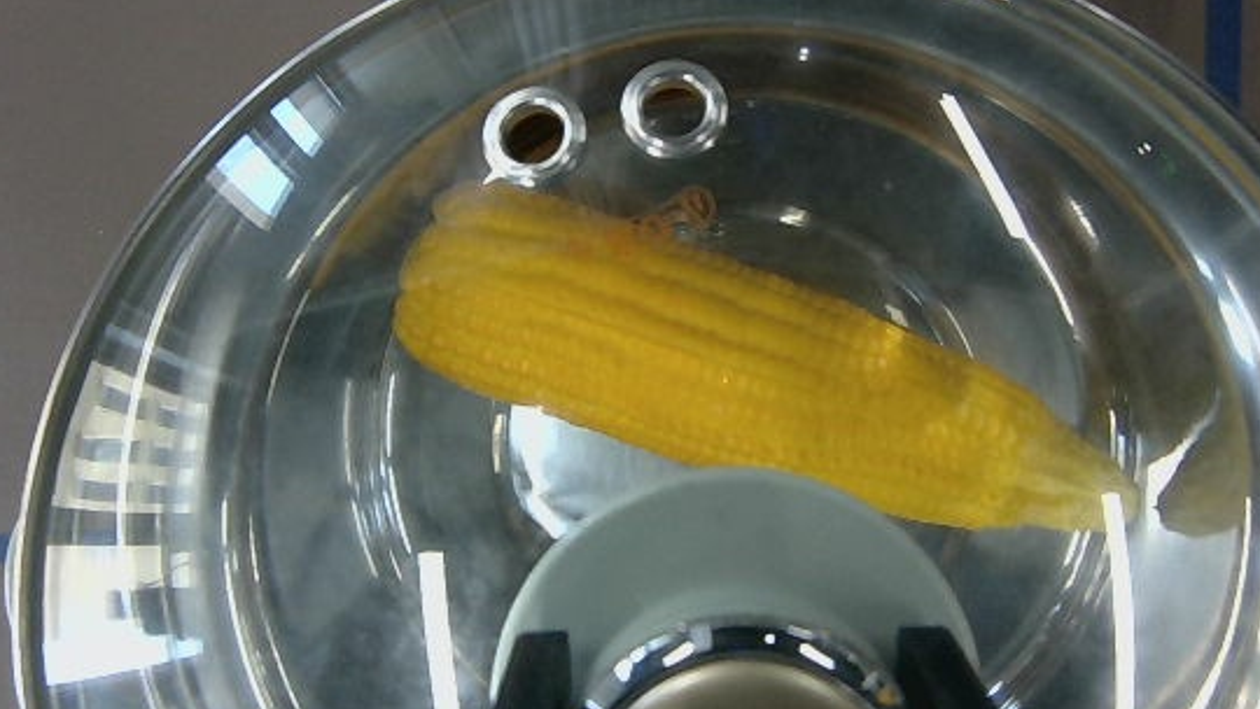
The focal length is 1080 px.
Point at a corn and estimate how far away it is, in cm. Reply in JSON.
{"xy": [687, 353], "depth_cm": 23.7}
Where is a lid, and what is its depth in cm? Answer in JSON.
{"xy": [288, 528], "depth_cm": 24.2}
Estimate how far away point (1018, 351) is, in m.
0.26
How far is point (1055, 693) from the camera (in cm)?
26.6
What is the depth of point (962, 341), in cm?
26.7
